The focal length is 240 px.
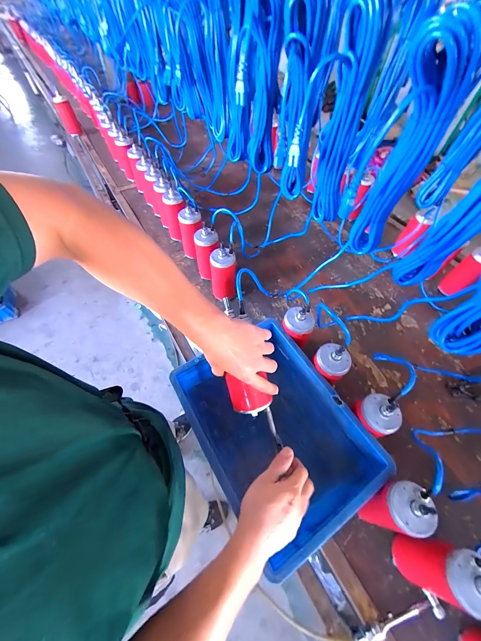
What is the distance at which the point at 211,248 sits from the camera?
75.8 centimetres

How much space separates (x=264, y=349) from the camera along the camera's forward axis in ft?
1.407

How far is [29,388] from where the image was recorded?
0.228 metres

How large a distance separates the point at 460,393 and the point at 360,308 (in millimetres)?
348

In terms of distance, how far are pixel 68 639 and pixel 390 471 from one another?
1.615 feet

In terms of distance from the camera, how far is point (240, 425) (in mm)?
545

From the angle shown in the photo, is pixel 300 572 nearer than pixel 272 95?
Yes

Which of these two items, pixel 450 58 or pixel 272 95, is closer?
pixel 450 58

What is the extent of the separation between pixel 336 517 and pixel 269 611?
3.242ft

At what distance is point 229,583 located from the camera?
0.970 feet

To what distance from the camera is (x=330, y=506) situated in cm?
45.6

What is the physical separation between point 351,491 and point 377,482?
0.051 metres

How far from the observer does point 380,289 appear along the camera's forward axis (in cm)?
87.7

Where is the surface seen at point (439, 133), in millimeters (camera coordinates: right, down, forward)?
(264, -248, 324)

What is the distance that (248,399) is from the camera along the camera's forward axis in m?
0.452

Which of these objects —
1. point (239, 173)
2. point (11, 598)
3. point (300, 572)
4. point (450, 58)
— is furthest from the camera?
point (239, 173)

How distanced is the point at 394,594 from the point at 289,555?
28.4cm

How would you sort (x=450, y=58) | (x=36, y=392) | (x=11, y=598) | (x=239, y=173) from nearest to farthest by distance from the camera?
(x=11, y=598)
(x=36, y=392)
(x=450, y=58)
(x=239, y=173)

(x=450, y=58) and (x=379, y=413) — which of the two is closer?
(x=450, y=58)

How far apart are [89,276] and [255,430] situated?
187.5 centimetres

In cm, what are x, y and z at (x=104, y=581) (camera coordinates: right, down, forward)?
(-12.2, 23.4, 21.9)

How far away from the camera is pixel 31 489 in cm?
19.3

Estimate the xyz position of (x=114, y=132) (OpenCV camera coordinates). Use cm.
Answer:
(-59.1, -88.4, 114.9)
